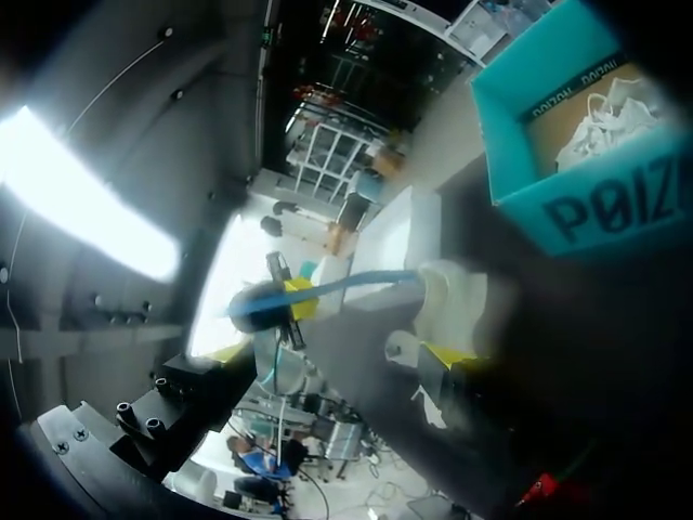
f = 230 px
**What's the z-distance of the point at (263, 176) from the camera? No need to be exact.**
about 4.98 meters

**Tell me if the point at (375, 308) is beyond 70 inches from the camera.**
no

